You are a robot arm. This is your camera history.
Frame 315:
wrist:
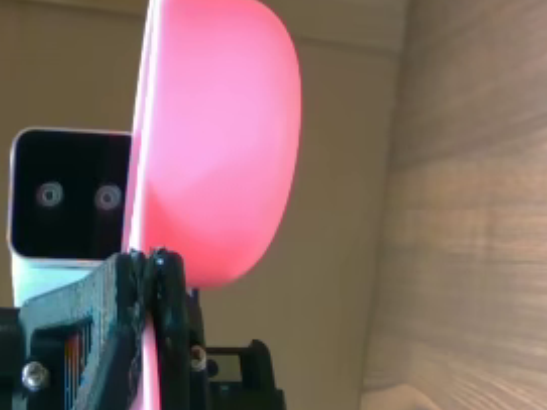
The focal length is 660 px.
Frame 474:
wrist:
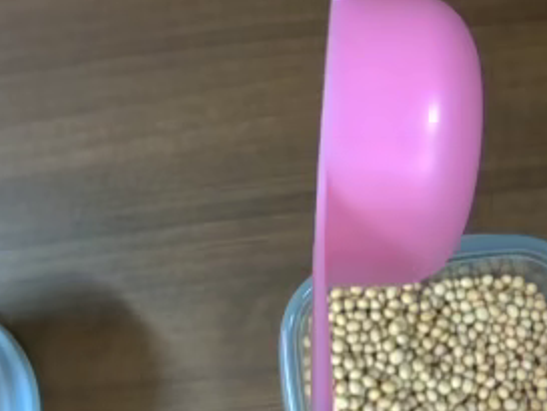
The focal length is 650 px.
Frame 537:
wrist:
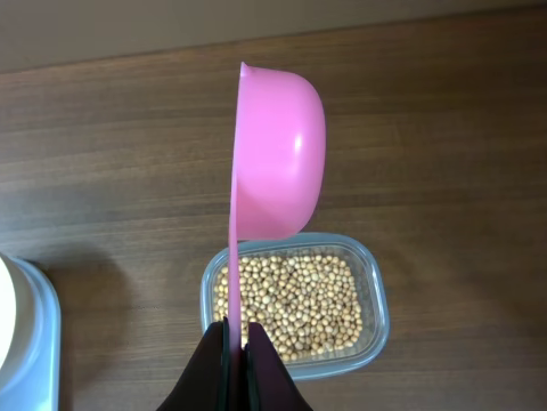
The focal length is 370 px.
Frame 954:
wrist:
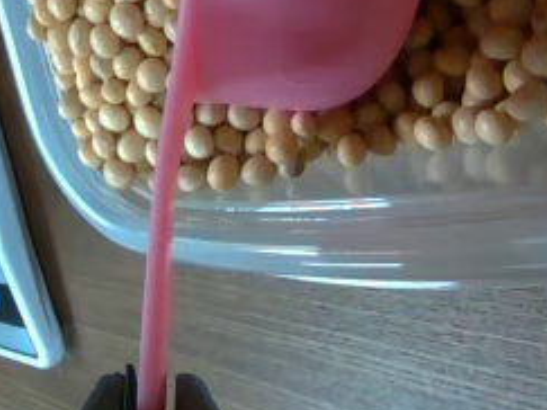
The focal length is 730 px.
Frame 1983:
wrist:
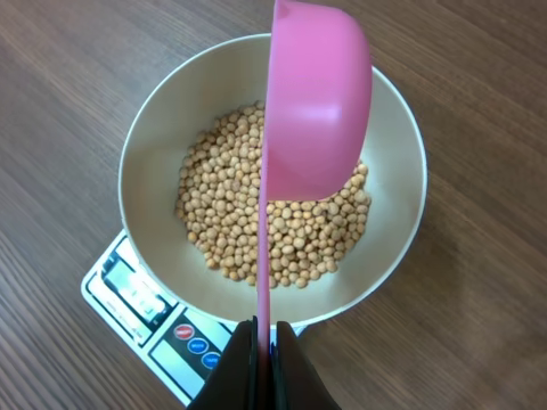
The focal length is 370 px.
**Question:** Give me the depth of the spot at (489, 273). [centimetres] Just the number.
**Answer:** 27.4

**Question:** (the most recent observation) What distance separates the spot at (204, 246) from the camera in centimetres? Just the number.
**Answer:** 24.4

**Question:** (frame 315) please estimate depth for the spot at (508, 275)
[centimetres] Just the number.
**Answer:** 69.2

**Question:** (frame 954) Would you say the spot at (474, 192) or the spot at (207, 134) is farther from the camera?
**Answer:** spot at (207, 134)

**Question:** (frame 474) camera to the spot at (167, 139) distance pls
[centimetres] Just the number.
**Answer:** 45.3

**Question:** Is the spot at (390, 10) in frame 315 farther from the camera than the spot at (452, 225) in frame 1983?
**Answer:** Yes

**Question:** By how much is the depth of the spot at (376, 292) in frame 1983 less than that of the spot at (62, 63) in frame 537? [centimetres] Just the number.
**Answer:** 19.7

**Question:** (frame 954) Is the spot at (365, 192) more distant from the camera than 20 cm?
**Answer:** No

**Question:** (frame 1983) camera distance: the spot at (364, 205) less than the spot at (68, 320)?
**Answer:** Yes

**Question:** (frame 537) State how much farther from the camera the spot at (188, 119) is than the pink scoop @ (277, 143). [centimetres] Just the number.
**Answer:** 33.6

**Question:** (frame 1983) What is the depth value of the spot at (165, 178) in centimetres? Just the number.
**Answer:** 24.5

